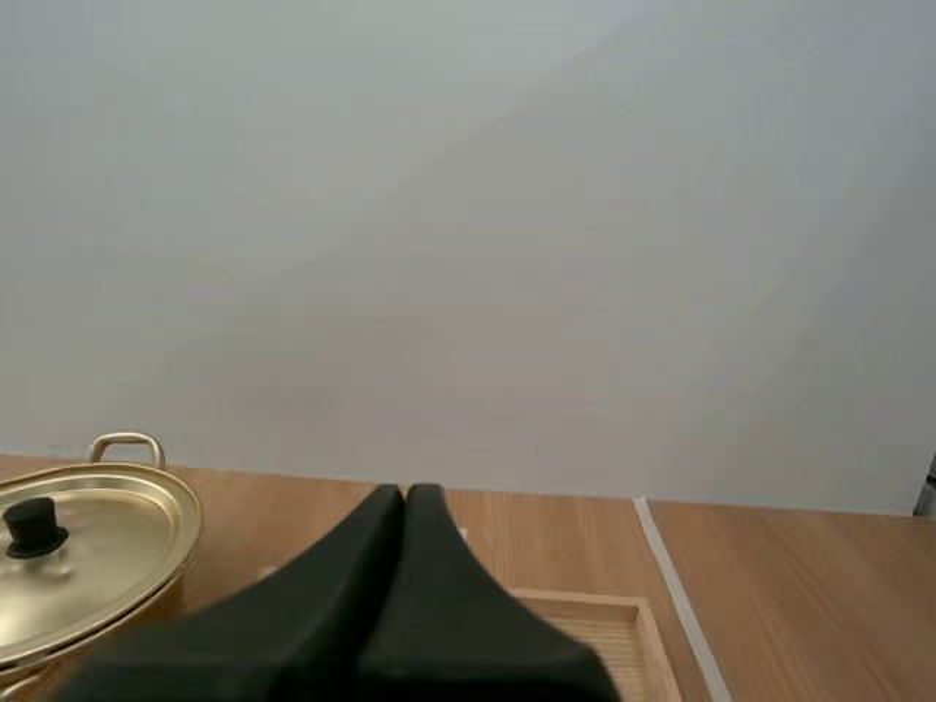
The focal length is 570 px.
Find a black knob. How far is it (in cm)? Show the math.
Position in the image: (37, 534)
Endpoints: (27, 501), (40, 555)
Size in the image = √((40 - 27)² + (555 - 501)²) = 56 px
Physical size ≈ 3.0 cm
Distance = focal length · physical size / size in the image = 570 · 3.0 / 56 = 30.5 cm
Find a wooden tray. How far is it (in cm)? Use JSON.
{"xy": [616, 625], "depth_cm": 36.8}
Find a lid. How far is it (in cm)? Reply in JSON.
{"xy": [95, 534], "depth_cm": 32.3}
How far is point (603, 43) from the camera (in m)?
0.391
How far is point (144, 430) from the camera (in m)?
0.515
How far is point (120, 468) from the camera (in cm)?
38.5
